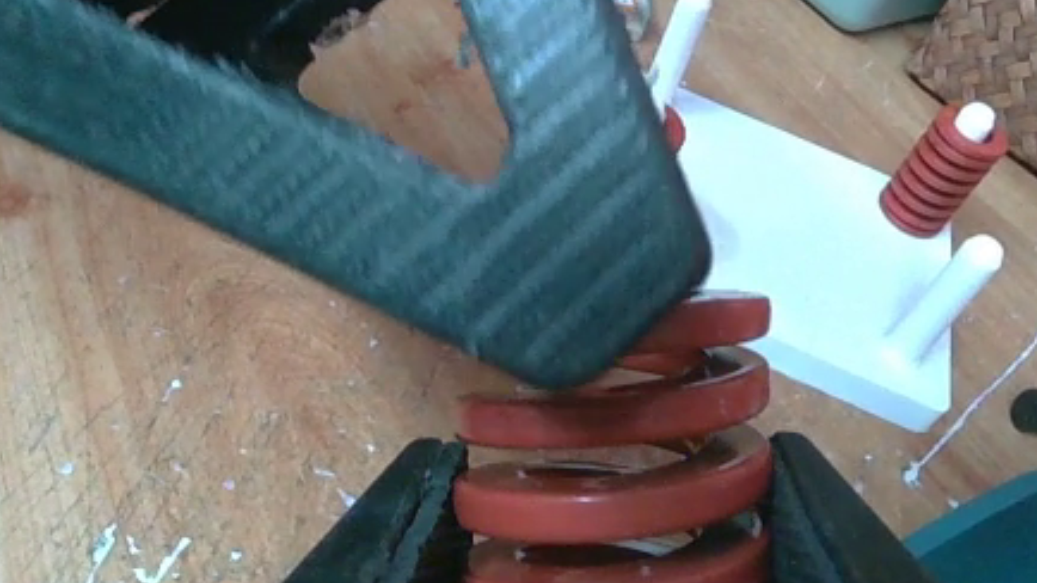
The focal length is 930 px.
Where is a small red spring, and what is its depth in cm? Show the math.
Position in the image: (945, 166)
Edge pixels: (900, 230), (989, 108)
Size in the image = sqrt((989 - 900)**2 + (230 - 108)**2) = 151 px
True size ~ 6.2 cm
Depth = focal length * true size / size in the image = 930 * 6.2 / 151 = 38.2 cm
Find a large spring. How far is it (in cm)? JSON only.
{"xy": [615, 536], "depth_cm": 7.5}
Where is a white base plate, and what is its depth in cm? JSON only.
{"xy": [804, 237], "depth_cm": 37.0}
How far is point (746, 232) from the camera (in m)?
0.362
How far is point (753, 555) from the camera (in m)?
0.080
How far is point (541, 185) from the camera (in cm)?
6.3
